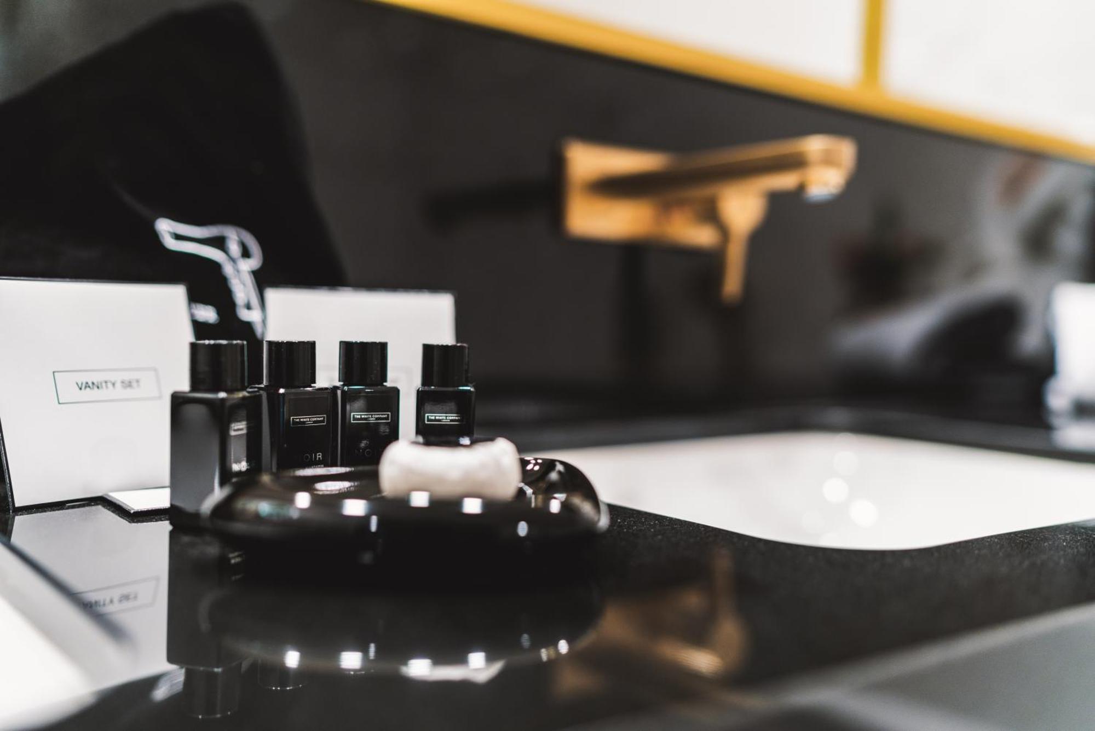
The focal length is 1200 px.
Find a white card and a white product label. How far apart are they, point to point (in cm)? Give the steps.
White card: at (364, 324), depth ≈ 62.6 cm
White product label: at (106, 385), depth ≈ 56.2 cm
Difference across the image ≈ 11.5 cm
Depth difference = 62.6 - 56.2 = 6.4 cm
Straight-line distance = sqrt(difference across the image^2 + depth difference^2) = sqrt(11.5^2 + 6.4^2) = 13.2 cm
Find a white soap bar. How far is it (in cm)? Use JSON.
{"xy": [451, 470], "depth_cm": 43.1}
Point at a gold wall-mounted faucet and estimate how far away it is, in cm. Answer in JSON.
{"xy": [694, 194], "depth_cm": 78.3}
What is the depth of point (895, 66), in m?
1.046
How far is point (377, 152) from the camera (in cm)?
72.6
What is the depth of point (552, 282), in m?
0.814
